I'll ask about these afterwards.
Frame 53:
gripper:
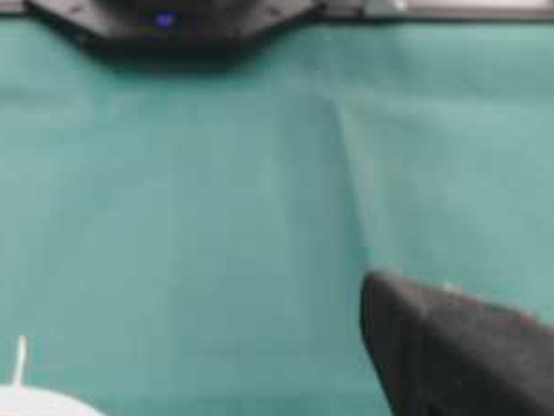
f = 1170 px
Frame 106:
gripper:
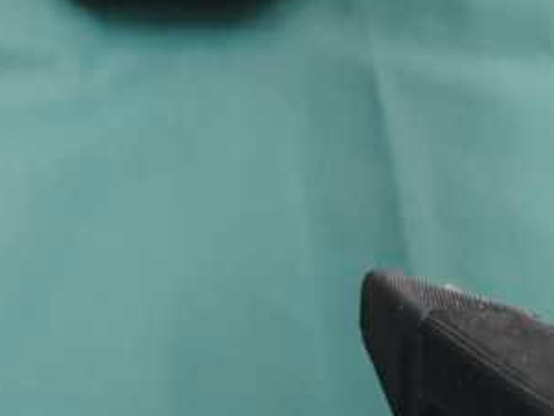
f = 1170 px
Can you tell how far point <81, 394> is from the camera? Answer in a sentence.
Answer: The range from the camera to point <81, 394> is 41.4 cm.
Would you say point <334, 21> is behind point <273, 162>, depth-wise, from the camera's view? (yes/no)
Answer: yes
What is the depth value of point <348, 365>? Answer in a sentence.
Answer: The distance between the lens and point <348, 365> is 43.6 cm.
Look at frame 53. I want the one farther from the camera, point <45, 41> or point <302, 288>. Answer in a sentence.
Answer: Between point <45, 41> and point <302, 288>, the object deeper in the scene is point <45, 41>.
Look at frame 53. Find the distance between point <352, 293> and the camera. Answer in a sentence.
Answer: From where the picture was taken, point <352, 293> is about 55.0 cm away.
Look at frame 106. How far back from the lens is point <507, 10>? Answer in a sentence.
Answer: The depth of point <507, 10> is 62.3 cm.
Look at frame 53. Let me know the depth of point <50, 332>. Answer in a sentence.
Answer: The estimated depth of point <50, 332> from the camera is 51.0 cm.
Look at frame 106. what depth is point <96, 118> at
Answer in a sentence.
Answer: The depth of point <96, 118> is 53.6 cm.
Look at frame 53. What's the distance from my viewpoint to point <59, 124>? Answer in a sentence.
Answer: The distance from the camera to point <59, 124> is 66.7 cm.
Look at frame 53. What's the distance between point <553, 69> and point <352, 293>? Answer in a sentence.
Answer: The distance separating point <553, 69> and point <352, 293> is roughly 27.8 cm.
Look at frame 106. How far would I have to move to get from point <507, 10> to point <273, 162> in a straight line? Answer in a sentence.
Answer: Measured in 3D, the distance from point <507, 10> to point <273, 162> is 17.6 cm.
